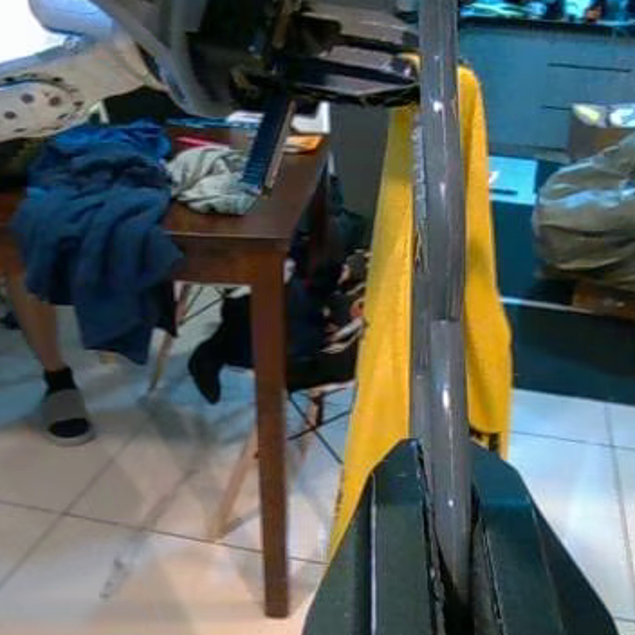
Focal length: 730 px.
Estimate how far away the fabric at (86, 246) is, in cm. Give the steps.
True size ≈ 18.5 cm
Edges: (23, 253), (170, 239)
Size in pixels = √((170 − 23)² + (253 − 239)²) = 148 px
Distance from the camera = focal length × true size ÷ size in pixels = 730 × 18.5 ÷ 148 = 91.2 cm
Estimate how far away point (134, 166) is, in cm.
100.7
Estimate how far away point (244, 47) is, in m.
0.29
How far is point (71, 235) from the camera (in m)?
0.90
